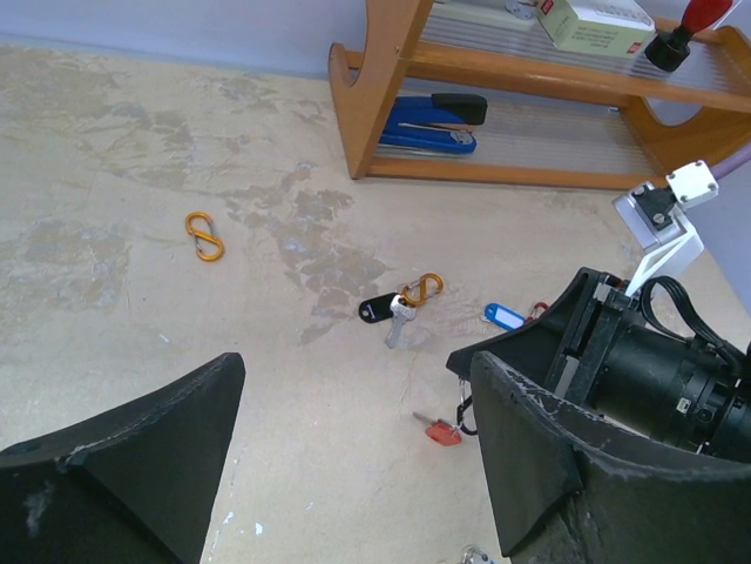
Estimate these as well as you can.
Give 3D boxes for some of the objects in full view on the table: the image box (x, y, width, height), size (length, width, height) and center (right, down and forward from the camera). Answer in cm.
- red key: [413, 412, 48, 34]; [3.7, 1.8, 2.5]; [5.2, 11.8, 37.0] cm

